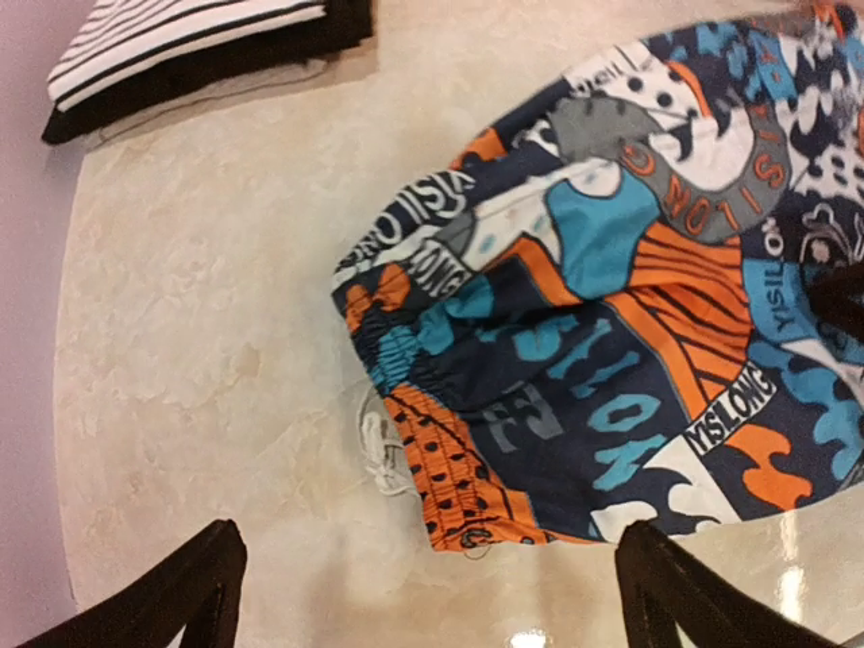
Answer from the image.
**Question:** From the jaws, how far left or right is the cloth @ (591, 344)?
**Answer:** Approximately 6.3 cm right.

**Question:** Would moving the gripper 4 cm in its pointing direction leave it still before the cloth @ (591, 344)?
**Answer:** yep

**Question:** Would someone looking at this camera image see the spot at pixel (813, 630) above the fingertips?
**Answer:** Nope.

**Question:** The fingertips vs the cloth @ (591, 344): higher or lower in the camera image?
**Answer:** In the camera image, the fingertips appear lower than the cloth @ (591, 344).

